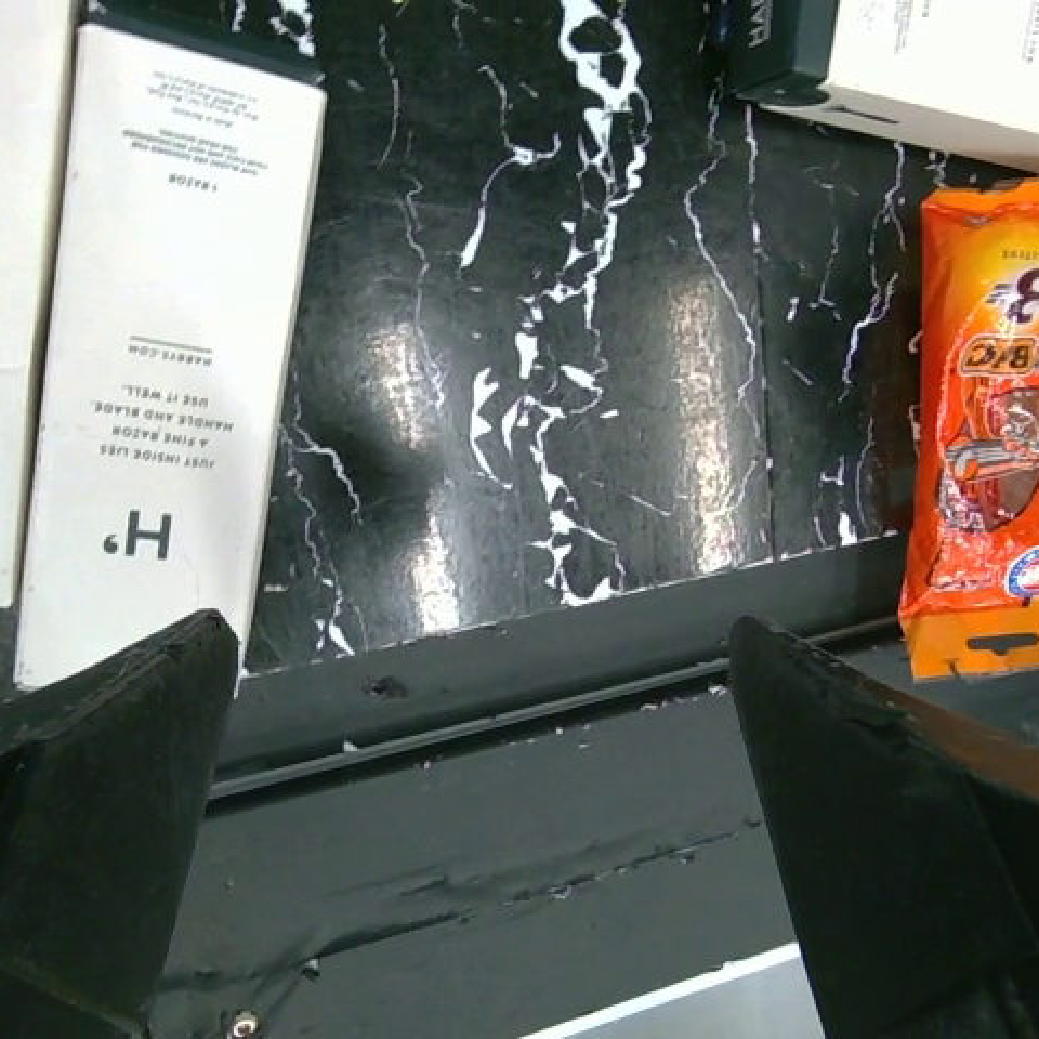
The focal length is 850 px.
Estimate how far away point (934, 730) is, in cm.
9.3
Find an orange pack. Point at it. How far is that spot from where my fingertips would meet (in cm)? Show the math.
Where the fingertips would meet: at (488, 637), depth: about 14.9 cm
Orange pack: at (1022, 260), depth: about 28.3 cm
Ahead = object depth - fingertip depth = 28.3 - 14.9 = 13.4 cm
Right of the fingertips: about 18.0 cm
Down from the fingertips: about -11.0 cm
Distance = sqrt(ahead^2 + right^2 + down^2) = sqrt(13.4^2 + 18.0^2 + (-11.0)^2) = 25.0 cm
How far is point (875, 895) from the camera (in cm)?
9.5
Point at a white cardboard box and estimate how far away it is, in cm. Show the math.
Pixel: (195, 146)
Opposite edges: (51, 350), (284, 374)
Size in pixels = sqrt((284 - 51)^2 + (374 - 350)^2) = 234 px
True size: about 5.6 cm
Distance = focal length * true size / size in pixels = 850 * 5.6 / 234 = 20.3 cm
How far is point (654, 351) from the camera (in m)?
0.28
